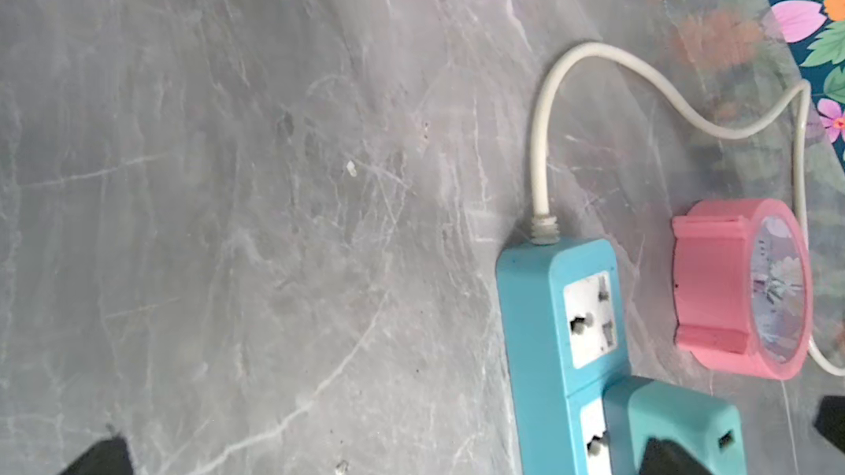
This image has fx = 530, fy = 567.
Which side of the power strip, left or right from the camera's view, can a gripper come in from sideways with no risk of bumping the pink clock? left
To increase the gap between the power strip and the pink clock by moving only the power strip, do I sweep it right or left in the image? left
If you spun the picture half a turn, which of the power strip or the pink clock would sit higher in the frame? the power strip
